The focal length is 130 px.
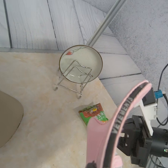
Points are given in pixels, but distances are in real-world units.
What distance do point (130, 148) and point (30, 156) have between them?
10.74 inches

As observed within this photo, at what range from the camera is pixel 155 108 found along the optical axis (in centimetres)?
22.7

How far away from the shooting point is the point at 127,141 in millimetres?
249

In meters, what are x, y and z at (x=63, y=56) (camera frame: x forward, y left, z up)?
(0.495, 0.074, 0.092)

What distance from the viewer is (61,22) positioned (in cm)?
57.6

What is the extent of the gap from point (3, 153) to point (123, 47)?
669 mm

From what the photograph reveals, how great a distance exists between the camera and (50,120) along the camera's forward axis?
44.4 cm

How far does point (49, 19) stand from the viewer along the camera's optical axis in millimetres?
538

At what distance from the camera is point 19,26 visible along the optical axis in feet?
1.598

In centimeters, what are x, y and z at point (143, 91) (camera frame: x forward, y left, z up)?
(8.6, -4.2, -0.5)

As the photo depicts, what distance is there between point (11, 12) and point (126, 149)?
0.501m

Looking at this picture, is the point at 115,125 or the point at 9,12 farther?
the point at 9,12

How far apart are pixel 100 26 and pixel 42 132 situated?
0.583 m

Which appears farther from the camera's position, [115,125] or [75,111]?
[75,111]

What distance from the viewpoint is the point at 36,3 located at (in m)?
0.468

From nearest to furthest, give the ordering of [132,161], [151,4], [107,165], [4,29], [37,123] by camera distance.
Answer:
[107,165], [132,161], [37,123], [4,29], [151,4]

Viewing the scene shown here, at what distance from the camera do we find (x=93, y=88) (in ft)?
2.256

